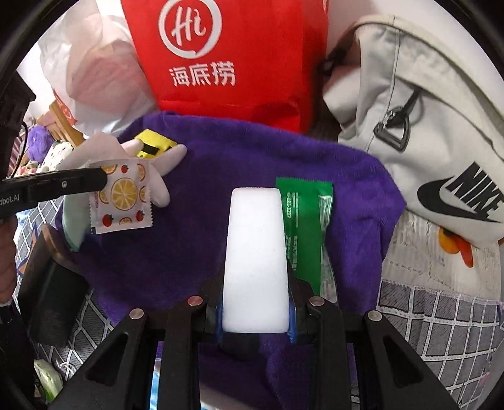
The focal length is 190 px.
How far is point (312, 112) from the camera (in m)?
0.194
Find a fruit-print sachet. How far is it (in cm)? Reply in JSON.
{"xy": [121, 207], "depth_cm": 13.7}
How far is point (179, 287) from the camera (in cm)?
13.9
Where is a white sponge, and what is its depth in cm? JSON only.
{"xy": [256, 289], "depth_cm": 8.2}
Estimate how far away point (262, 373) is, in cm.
9.6
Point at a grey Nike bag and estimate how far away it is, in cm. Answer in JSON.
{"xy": [405, 101], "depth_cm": 10.6}
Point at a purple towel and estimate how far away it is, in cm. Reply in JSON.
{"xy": [154, 266], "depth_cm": 15.0}
